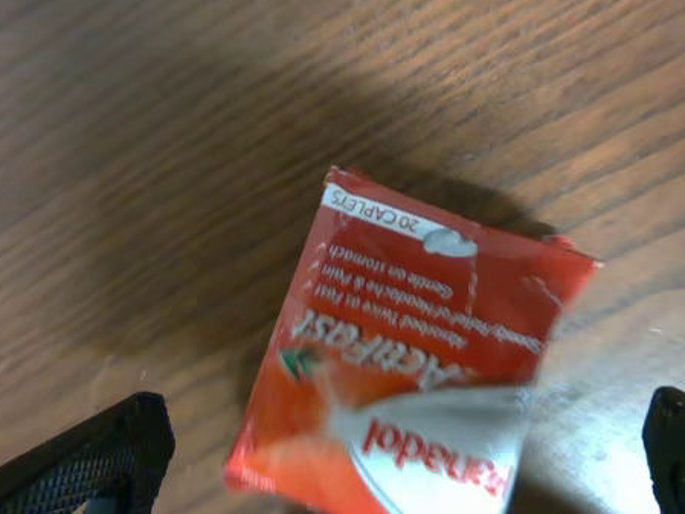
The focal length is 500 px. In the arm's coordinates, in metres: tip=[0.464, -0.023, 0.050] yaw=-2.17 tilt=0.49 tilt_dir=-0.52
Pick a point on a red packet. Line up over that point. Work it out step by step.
Red packet: at (430, 295)
Spot straight below the gripper: (395, 386)
Error right in the picture: about 0.008 m
Error up in the picture: about 0.021 m
Picture right, in the arm's axes = (cos(yaw), sin(yaw)) = (cos(-2.17), sin(-2.17)) = (-0.564, -0.826)
Picture up, in the arm's axes = (-sin(yaw), cos(yaw)) = (0.826, -0.564)
Move = error right * picture right + error up * picture up = 0.008 * (-0.564, -0.826) + 0.021 * (0.826, -0.564) = (0.013, -0.018) m
New position = tip + move = (0.464, -0.023) + (0.013, -0.018) = (0.477, -0.041) m
Distance to move = sqrt(0.013^2 + (-0.018)^2) = 0.022 m
Already lined up (within 0.02 m)? 0.022 >= 0.02, so no
